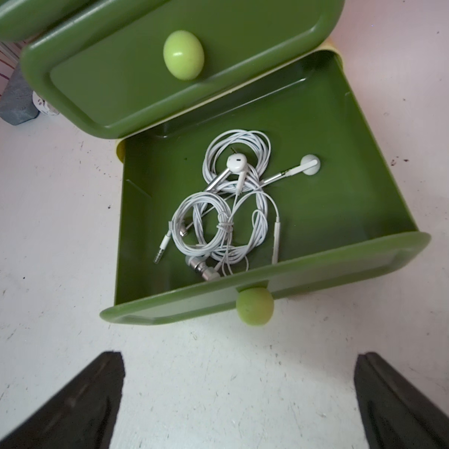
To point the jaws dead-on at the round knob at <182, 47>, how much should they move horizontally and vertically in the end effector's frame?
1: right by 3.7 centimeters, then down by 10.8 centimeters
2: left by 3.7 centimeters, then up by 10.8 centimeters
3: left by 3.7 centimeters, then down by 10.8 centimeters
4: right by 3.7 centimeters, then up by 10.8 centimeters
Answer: 2
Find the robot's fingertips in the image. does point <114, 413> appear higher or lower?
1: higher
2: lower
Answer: 2
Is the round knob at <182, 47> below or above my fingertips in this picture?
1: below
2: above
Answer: 2
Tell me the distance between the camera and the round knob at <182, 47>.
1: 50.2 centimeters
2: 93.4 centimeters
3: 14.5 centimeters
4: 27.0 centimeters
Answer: 3
